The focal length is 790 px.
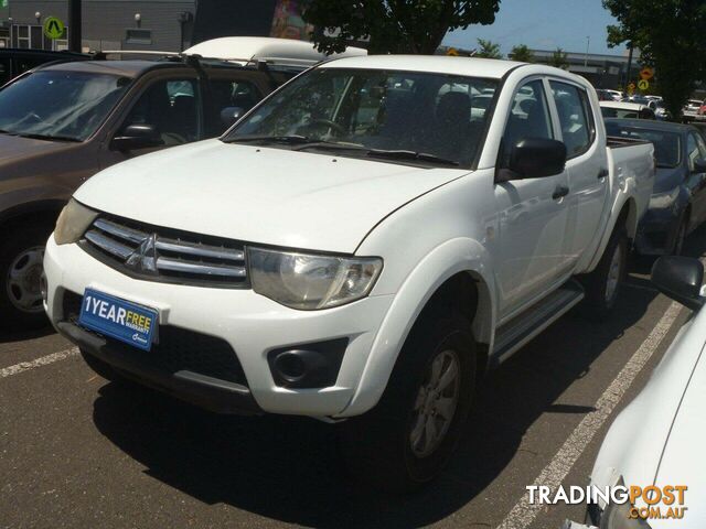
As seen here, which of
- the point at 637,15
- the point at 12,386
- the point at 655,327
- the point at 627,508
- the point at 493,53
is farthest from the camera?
the point at 493,53

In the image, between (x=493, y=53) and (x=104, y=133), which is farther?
(x=493, y=53)

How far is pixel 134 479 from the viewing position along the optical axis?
3.33 m

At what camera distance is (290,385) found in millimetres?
2820

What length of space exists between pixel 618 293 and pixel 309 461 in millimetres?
3657

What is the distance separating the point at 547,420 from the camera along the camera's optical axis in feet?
14.0

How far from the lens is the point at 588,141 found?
17.5ft

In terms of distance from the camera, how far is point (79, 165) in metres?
5.07

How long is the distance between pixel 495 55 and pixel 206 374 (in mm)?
42140

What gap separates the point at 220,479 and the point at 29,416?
3.73 feet

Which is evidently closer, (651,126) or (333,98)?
(333,98)

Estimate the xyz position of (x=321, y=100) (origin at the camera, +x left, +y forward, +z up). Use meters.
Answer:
(0.18, 4.44, 0.92)

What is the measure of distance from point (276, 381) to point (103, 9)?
115 feet

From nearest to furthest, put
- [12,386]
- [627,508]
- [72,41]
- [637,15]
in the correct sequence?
[627,508] < [12,386] < [72,41] < [637,15]

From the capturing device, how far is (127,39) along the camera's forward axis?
3347 cm

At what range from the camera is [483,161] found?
3746 mm

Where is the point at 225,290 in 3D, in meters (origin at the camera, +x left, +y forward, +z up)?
(0.47, 2.88, -0.09)

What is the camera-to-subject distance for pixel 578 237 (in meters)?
4.92

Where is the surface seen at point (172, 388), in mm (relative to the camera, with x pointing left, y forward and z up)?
(673, 2947, -463)

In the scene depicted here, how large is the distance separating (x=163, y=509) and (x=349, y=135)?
81.3 inches

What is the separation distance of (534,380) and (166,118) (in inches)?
126

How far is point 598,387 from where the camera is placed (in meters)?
4.83

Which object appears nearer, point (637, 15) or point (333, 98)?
point (333, 98)
